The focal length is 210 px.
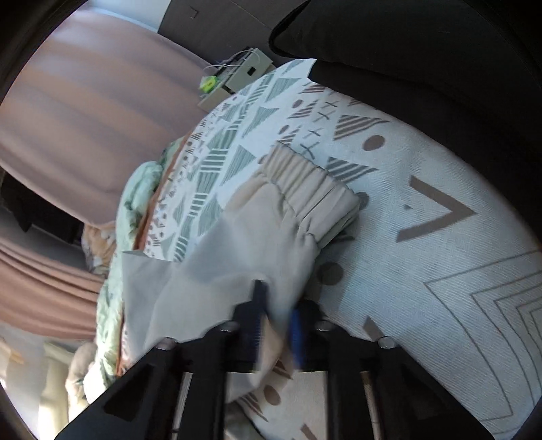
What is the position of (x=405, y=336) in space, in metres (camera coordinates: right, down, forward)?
(0.062, 0.049, 0.076)

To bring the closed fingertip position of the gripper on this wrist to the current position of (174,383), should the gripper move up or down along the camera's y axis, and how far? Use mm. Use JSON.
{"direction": "down", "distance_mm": 19}

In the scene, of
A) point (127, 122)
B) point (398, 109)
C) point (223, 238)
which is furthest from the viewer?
point (127, 122)

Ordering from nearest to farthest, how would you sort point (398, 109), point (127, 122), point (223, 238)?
point (398, 109) → point (223, 238) → point (127, 122)

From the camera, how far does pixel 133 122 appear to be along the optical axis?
0.958 m

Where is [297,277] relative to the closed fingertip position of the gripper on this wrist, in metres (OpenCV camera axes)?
(0.012, -0.013, -0.020)

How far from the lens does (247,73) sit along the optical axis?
0.931 m

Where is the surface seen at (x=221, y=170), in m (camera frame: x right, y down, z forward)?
(-0.081, -0.097, 0.304)

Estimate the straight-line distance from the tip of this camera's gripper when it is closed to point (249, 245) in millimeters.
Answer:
35

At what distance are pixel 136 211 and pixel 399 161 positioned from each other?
911 mm

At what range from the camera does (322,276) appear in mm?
122

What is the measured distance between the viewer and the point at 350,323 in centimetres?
10.0

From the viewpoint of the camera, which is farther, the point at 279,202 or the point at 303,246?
the point at 279,202

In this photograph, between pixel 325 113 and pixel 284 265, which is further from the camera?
pixel 325 113

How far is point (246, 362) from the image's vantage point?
0.068 m

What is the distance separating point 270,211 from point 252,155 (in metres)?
0.140

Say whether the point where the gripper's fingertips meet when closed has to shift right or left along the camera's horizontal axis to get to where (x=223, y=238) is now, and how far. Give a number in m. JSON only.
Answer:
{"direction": "left", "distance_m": 0.041}

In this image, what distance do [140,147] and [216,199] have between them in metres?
1.183

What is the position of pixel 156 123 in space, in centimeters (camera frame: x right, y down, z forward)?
(-74.8, -70.2, 105.0)

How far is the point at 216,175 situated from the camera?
1.010 feet

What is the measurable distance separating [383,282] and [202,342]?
89mm

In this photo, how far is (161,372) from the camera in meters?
0.053

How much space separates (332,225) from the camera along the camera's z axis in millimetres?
110

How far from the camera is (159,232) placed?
0.460 m

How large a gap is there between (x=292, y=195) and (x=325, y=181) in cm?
2.3

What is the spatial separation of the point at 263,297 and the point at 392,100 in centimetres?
14.9

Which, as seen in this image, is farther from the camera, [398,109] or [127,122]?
[127,122]
